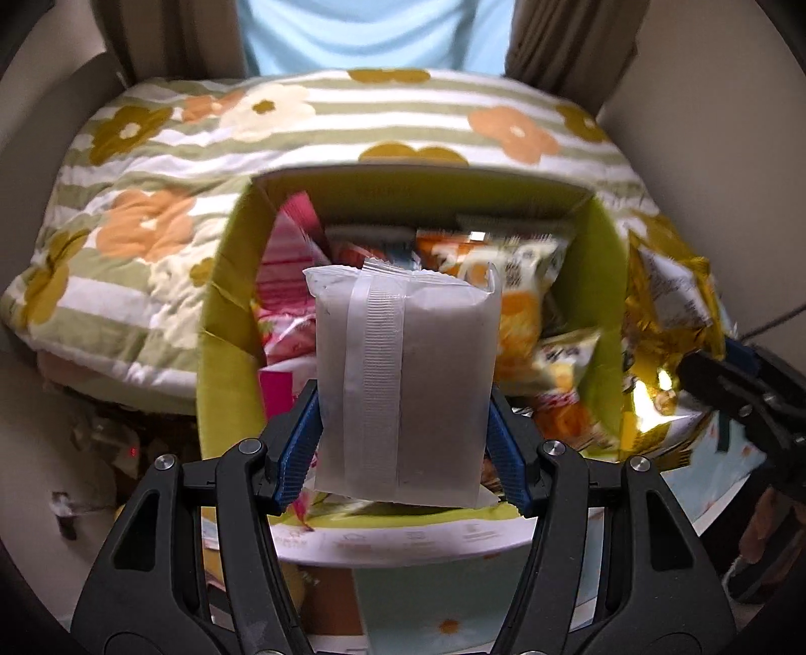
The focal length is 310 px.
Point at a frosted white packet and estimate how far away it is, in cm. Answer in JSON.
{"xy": [403, 383], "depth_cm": 9.6}
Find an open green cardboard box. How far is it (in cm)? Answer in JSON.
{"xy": [227, 323], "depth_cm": 17.1}
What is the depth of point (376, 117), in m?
0.697
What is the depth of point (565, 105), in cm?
87.7
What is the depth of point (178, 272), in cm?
45.1
